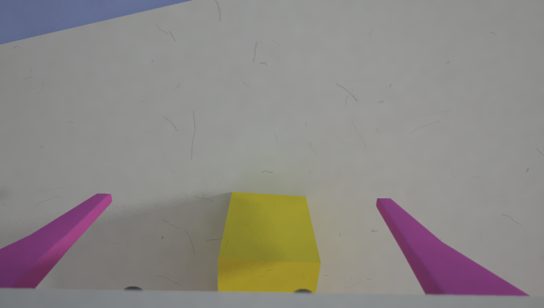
Looking at this photo, what's the depth of the block at pixel 268,245? Measure in inches.
4.9 inches
Need depth of the spot at pixel 116,65 from the camera. Measure in inches.
5.5 inches
how far apart the block at pixel 268,245 and the spot at pixel 106,95
Measure in inches.
3.8 inches
